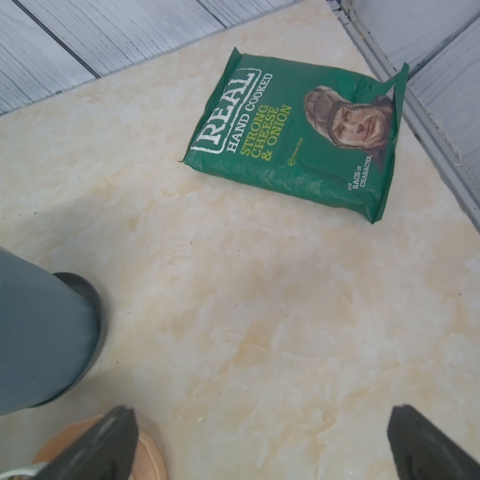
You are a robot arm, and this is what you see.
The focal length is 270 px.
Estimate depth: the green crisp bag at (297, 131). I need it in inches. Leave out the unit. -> 12.3
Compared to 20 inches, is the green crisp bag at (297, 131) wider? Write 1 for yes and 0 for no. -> 0
